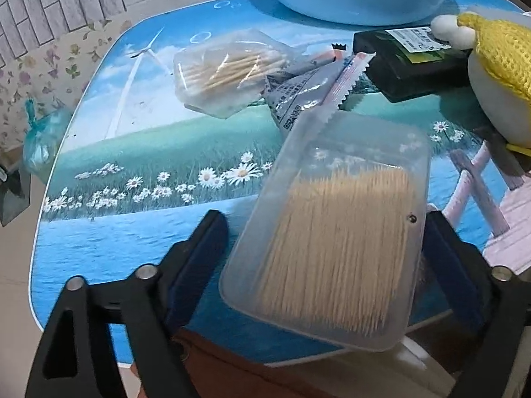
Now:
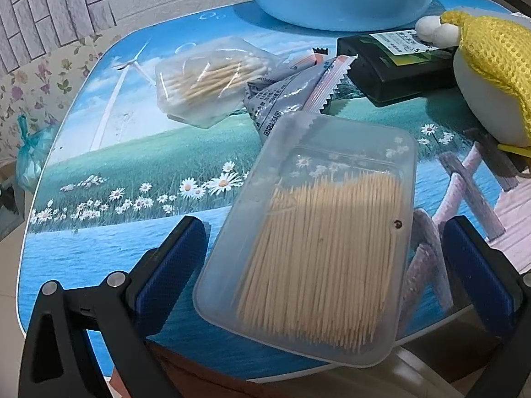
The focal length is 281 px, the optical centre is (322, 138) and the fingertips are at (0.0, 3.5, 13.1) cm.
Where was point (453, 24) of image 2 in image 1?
[470, 28]
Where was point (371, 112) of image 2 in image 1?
[386, 108]
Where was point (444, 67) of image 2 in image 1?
[457, 66]
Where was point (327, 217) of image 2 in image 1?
[344, 208]
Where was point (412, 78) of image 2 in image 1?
[426, 76]
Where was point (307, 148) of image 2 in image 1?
[325, 142]
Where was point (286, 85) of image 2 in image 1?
[306, 80]
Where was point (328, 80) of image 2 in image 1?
[348, 76]
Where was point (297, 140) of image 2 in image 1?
[316, 134]
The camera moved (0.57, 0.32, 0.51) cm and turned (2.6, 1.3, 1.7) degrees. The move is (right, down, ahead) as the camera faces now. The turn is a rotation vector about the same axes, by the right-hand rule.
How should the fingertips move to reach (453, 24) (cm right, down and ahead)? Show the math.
Match in image 1: (470, 28)
Lens distortion: too large to triangulate
Depth by eye ~ 12.6 cm
Right of the camera ~ 6.8 cm
Down from the camera ~ -5.9 cm
Offset = (right, down, depth) - fingertips = (6.8, -5.9, 12.6) - (0.0, 3.5, 13.1) = (6.8, -9.4, -0.5) cm
Between the fingers? no
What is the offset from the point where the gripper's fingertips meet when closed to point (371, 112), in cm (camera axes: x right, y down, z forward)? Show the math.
Match in image 1: (386, 108)
Lens distortion: small
Corrected for the turn = (386, 108) rotated by (-2.6, -1.3, -1.7) degrees = (378, 119)
Disparity in x = 378 - 371 = 7 px, too small to triangulate
Depth by eye ~ 16.7 cm
Right of the camera = (x - centre x) * depth / focal length = (371 - 322) * 16.7 / 281 = 2.9 cm
Down from the camera = (y - centre y) * depth / focal length = (112 - 138) * 16.7 / 281 = -1.5 cm
Offset = (right, down, depth) - fingertips = (2.9, -1.5, 16.7) - (0.0, 3.5, 13.1) = (2.9, -5.0, 3.6) cm
Between the fingers? no
